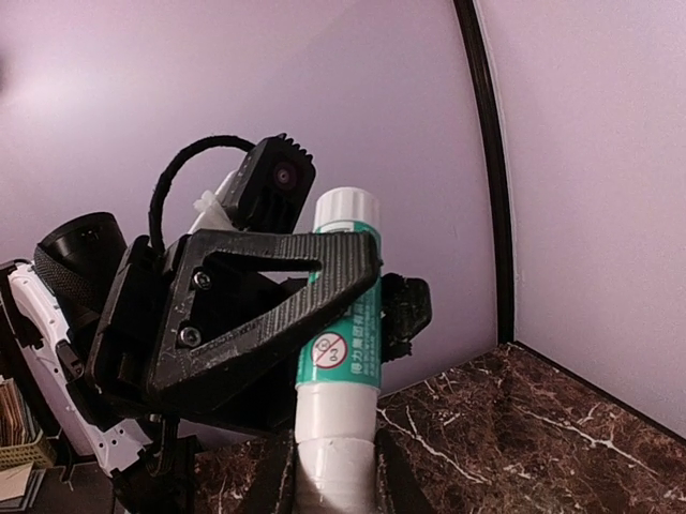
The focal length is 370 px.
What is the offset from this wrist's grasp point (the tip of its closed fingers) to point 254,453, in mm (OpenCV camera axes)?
(-139, 293, 482)

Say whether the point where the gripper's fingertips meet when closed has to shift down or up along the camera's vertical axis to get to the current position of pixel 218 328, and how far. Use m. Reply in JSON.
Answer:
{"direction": "up", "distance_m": 0.028}

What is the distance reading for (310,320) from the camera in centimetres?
9.4

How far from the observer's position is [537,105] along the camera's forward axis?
21.67 inches

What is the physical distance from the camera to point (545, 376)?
23.81 inches

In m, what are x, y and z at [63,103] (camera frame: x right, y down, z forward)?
(-0.439, -0.252, 0.451)

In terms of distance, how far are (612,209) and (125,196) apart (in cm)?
77.5

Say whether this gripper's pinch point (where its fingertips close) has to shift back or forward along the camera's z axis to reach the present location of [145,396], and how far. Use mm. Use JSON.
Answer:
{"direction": "forward", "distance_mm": 21}

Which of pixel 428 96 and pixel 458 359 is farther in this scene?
pixel 458 359

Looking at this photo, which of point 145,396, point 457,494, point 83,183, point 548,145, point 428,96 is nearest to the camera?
point 145,396

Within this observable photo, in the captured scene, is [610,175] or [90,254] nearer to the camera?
[90,254]

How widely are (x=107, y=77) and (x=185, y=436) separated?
2.180 ft

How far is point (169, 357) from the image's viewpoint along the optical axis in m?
0.105

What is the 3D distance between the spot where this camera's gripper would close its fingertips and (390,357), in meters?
0.032

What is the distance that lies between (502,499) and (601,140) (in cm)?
54.5

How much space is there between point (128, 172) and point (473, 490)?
2.303 ft

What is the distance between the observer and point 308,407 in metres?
0.091

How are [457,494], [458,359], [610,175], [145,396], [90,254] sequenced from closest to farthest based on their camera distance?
[145,396]
[90,254]
[457,494]
[610,175]
[458,359]

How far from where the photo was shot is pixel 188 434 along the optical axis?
625 millimetres

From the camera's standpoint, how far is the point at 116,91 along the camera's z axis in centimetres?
47.6

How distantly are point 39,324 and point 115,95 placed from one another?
38.8cm

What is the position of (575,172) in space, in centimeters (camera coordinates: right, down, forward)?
(40.8, -14.3, 51.7)

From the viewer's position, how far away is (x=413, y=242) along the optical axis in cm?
68.9

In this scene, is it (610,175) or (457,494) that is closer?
(457,494)

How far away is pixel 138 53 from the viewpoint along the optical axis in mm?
472

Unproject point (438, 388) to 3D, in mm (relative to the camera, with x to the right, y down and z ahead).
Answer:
(205, 252, 662)

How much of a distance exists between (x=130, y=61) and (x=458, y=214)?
66.6 centimetres
